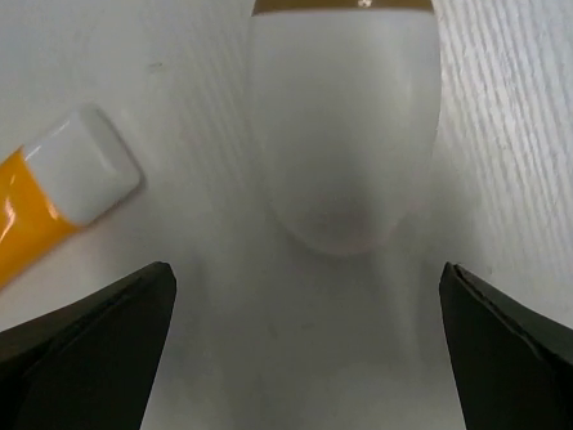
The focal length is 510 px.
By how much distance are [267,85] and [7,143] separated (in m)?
0.11

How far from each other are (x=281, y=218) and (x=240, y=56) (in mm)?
58

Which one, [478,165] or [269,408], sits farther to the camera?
[269,408]

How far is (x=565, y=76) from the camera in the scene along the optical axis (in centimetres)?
15.3

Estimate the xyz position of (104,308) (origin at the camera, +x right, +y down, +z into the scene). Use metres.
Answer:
(-0.038, 0.019, 0.108)

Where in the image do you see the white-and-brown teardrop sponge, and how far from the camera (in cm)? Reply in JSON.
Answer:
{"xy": [343, 97], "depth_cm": 14.8}

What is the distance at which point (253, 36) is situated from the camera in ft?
0.52

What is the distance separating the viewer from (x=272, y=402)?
197 millimetres

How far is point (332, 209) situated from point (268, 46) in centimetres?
5.4

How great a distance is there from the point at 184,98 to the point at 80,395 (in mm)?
114

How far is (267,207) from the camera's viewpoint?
0.601ft

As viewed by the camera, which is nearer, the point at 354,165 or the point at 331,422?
the point at 354,165

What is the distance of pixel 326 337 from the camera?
187 mm

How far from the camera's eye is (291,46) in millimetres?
149

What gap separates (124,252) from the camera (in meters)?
0.20

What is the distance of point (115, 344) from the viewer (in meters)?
0.11

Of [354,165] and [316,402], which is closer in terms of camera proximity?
[354,165]

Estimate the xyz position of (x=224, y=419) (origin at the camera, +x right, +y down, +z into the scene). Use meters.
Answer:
(-0.025, 0.082, 0.203)
